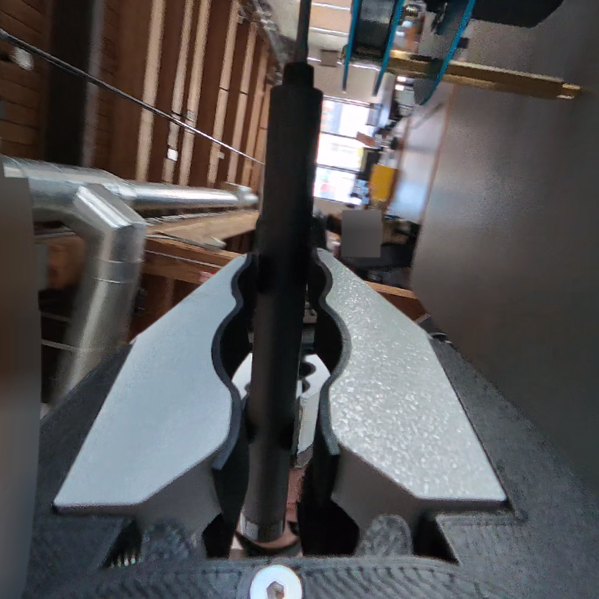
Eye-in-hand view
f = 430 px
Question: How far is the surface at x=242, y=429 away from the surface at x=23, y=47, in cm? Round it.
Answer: About 276 centimeters

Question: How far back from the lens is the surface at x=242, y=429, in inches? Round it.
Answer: About 3 inches

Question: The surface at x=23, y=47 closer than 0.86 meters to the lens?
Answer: No

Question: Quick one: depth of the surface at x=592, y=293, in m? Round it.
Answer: About 0.11 meters

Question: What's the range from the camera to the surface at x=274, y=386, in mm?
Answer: About 138 millimeters

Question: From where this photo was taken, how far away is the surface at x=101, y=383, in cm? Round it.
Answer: About 8 centimeters

